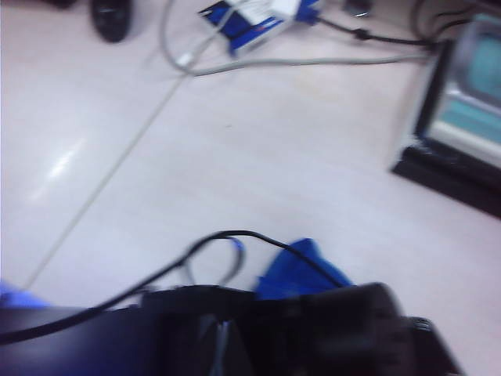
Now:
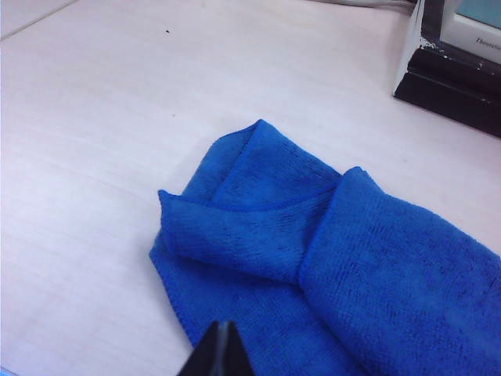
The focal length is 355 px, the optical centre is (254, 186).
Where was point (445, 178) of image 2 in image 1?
[413, 245]
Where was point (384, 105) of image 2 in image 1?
[382, 180]
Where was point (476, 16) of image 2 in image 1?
[454, 124]
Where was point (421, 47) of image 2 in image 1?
[410, 146]
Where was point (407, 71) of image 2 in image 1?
[399, 160]
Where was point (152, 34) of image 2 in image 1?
[219, 131]
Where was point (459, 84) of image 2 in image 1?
[437, 170]
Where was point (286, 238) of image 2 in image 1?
hidden
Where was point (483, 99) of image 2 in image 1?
[454, 181]
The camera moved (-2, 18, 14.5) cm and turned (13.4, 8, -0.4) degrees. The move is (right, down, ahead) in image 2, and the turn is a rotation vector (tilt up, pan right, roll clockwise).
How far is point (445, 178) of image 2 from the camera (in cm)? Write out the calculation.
In image 1: (413, 245)
Lens distortion: small
Corrected for the turn = (413, 245) rotated by (-13.4, -8, 0.4) degrees = (364, 331)
Shift in y = 331 - 178 = 153 px
Pixels from centre = 331 - 186 = 145 px
Depth = (focal length × move down - pixels from centre × move ahead) / shift = (355 × 18 - 145 × 14.5) / 153 = (6390 - 2102.5) / 153 = 4287.5 / 153 = 28.0 cm
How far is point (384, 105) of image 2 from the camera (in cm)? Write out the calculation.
In image 1: (382, 180)
Lens distortion: small
Corrected for the turn = (382, 180) rotated by (-13.4, -8, 0.4) degrees = (330, 264)
Shift in y = 264 - 105 = 159 px
Pixels from centre = 264 - 186 = 78 px
Depth = (focal length × move down - pixels from centre × move ahead) / shift = (355 × 18 - 78 × 14.5) / 159 = (6390 - 1131) / 159 = 5259 / 159 = 33.1 cm
